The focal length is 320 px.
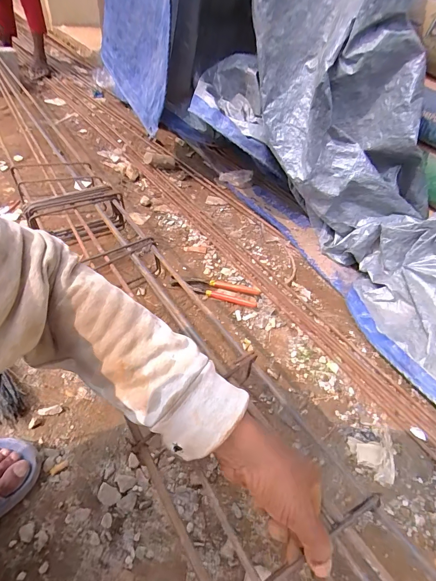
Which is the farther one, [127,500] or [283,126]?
[283,126]

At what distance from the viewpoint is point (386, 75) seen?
653 millimetres

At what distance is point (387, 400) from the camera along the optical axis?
2.009ft

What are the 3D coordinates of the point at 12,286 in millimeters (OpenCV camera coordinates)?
(-150, -3, 236)

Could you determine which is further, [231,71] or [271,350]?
[231,71]

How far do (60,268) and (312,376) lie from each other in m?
0.533

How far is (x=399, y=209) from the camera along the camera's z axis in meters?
0.784

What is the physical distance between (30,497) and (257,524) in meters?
0.337

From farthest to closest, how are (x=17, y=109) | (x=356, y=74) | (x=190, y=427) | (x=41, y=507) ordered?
1. (x=17, y=109)
2. (x=356, y=74)
3. (x=41, y=507)
4. (x=190, y=427)

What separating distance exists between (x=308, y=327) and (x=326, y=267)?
220mm

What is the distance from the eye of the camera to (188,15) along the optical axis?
30.64 inches

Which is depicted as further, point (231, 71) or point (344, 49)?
point (231, 71)

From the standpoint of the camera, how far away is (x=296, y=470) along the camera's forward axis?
0.288 meters

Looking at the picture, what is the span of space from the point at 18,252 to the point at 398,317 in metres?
0.742

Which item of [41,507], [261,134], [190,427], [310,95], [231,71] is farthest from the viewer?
[231,71]

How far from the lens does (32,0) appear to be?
1.847 metres

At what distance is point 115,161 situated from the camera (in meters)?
1.230

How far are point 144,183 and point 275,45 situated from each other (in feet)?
2.048

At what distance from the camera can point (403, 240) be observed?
776 mm

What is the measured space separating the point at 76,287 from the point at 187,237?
0.695 metres

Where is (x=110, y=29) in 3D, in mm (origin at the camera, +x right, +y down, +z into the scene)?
(-328, -796, 988)

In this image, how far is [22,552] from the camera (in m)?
0.438

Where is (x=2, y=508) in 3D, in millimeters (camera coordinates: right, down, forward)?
(-302, 305, 454)
